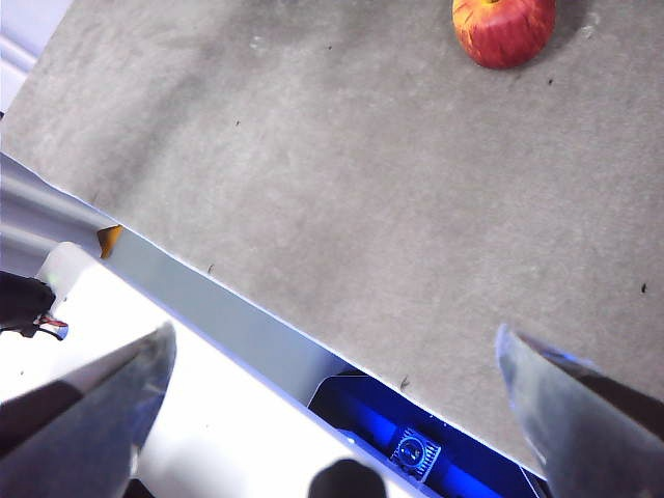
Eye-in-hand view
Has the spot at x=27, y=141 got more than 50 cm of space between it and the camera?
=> Yes
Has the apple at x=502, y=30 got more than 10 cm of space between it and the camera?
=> Yes
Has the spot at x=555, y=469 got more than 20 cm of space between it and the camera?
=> No
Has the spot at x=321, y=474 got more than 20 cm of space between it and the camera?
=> Yes
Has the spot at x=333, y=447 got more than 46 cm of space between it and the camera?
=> No
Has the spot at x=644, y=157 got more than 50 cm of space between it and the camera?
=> No
